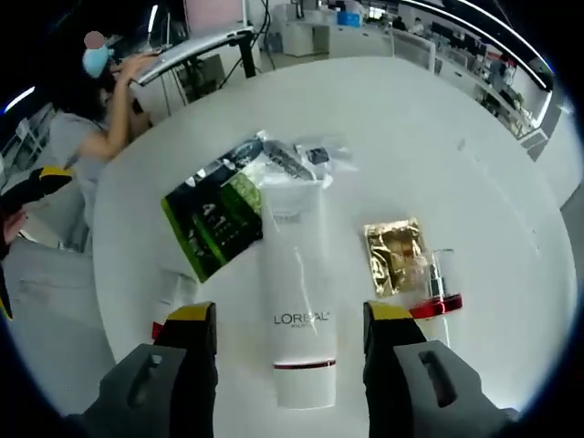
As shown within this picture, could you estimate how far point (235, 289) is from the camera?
0.146m

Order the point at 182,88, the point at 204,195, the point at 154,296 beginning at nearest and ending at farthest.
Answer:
the point at 154,296, the point at 204,195, the point at 182,88

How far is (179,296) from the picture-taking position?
12.3 centimetres

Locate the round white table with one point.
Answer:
(474,119)

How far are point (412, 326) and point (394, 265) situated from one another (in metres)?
0.078

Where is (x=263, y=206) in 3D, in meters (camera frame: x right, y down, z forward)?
(-0.023, -0.012, 0.175)

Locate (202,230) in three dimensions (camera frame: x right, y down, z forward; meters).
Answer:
(-0.083, 0.010, 0.173)

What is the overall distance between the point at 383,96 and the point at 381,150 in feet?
0.630

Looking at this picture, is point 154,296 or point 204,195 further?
point 204,195

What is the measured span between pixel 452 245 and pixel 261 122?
290mm

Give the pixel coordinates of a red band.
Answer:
(442,307)

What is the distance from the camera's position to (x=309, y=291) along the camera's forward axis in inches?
4.70

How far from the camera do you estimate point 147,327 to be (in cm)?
12.9

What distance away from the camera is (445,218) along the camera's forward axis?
162 millimetres

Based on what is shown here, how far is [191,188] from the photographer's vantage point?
19.8 centimetres

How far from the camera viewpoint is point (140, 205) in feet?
0.659

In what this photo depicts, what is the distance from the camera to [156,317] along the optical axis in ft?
0.358

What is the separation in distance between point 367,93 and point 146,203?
1.376 ft

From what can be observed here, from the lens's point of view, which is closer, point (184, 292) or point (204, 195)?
point (184, 292)
